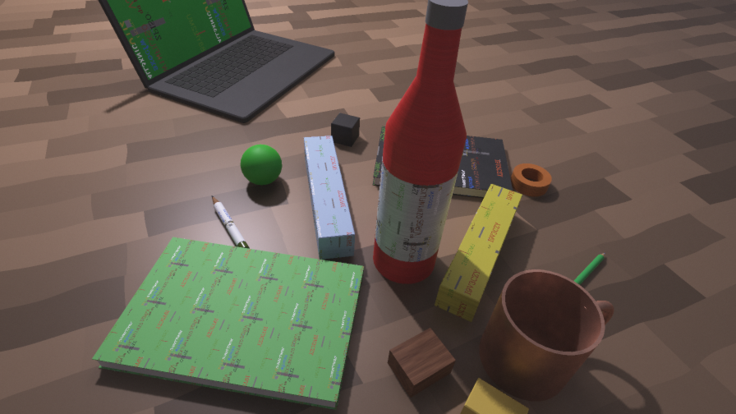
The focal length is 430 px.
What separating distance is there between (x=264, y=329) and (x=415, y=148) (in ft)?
0.762

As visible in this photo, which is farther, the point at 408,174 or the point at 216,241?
the point at 216,241

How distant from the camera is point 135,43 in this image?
751 mm

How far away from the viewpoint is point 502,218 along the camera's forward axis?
0.536 metres

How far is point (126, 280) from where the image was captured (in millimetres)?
485

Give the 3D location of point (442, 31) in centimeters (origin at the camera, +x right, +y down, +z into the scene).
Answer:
(5.7, -13.3, 32.8)

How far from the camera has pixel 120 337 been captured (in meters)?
0.416

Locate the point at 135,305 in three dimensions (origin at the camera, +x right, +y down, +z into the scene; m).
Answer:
(-0.239, 0.101, 0.442)

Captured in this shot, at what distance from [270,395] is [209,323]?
0.096 metres

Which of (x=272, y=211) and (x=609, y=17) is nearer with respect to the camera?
(x=272, y=211)

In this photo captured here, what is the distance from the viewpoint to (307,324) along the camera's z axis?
0.437 metres

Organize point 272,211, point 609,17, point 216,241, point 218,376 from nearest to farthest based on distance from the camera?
point 218,376
point 216,241
point 272,211
point 609,17

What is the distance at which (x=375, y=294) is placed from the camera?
0.489 m

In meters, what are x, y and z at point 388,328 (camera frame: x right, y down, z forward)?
(0.021, 0.129, 0.459)

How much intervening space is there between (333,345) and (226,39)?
75.7cm

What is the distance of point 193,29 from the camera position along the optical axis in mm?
852

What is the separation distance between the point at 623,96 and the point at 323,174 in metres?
0.679

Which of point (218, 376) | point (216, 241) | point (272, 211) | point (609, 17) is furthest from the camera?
point (609, 17)

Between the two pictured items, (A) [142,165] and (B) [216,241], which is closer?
(B) [216,241]

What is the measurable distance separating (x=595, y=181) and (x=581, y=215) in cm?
9.3

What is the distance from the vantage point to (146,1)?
0.762m

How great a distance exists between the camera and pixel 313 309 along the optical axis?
0.450m

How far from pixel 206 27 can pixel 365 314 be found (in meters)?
0.711
